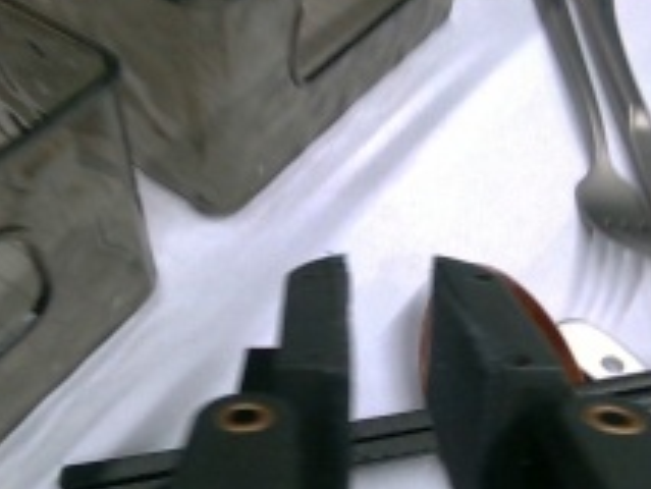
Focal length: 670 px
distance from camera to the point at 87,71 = 0.144 m.
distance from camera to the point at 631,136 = 0.244 m.
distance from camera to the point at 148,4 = 0.156 m.
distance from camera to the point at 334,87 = 0.224 m.
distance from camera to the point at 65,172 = 0.134 m.
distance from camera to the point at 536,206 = 0.226 m.
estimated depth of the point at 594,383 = 0.169 m.
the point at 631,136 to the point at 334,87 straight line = 0.112 m.
